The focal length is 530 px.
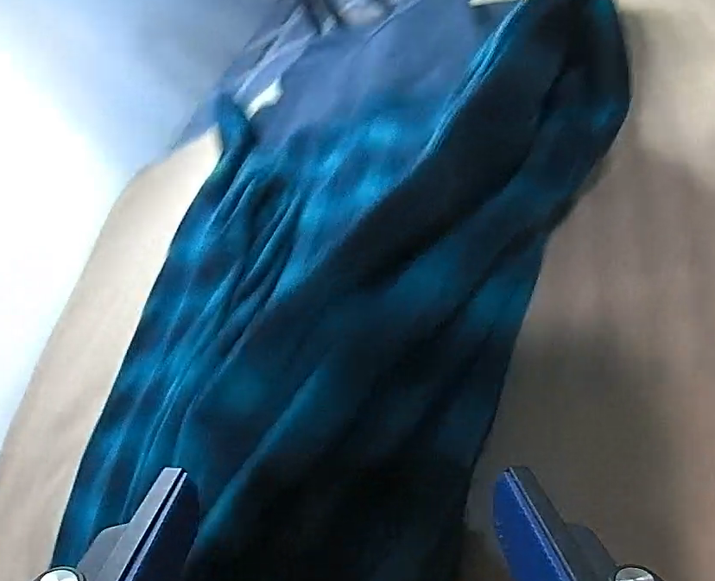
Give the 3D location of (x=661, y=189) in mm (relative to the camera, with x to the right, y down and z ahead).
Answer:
(140, -49, 215)

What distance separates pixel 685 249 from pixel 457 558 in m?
0.154

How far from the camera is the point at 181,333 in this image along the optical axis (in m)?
0.331

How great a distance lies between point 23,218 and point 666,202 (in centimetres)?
67.3

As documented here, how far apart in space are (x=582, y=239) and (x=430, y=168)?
0.077m

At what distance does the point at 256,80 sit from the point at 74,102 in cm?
26.3

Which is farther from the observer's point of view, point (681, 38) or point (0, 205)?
point (0, 205)

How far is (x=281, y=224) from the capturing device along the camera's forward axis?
340mm

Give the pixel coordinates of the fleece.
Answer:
(323, 316)

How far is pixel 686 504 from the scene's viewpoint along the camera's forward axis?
0.457ft

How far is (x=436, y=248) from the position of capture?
21.8 centimetres

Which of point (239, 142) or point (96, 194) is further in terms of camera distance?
point (96, 194)

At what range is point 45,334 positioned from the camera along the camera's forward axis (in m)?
0.587

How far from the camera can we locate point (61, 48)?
0.629 metres

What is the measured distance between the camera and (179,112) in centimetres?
79.4

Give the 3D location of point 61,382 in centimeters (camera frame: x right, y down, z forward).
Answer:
(-30.3, 8.9, 48.2)

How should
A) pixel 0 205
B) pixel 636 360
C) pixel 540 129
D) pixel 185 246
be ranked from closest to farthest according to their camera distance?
pixel 636 360
pixel 540 129
pixel 185 246
pixel 0 205

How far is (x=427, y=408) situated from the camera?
0.202m
